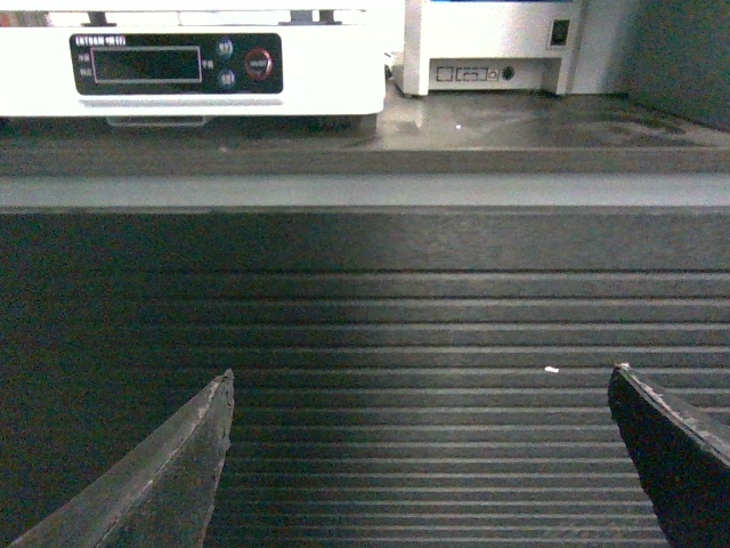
Estimate, in the real 3D scene, the distance from the point at <211, 166> to the point at <185, 470>.
Answer: 24.8 cm
What is the direct line distance between the white printer-like box at <491, 45> and the point at <58, 289>?
Answer: 43.8 cm
The point at <589, 183> and the point at <476, 429>: which one is nearer to the camera?
Answer: the point at <589, 183>
